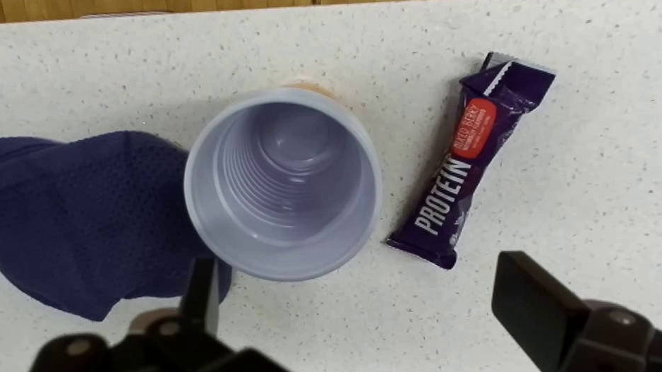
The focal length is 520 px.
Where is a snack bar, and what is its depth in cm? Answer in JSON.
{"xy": [459, 172], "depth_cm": 32.9}
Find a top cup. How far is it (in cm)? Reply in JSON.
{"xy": [290, 172], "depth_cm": 35.5}
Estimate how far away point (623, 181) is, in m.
0.344
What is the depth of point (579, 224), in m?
0.360
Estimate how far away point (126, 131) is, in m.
0.368
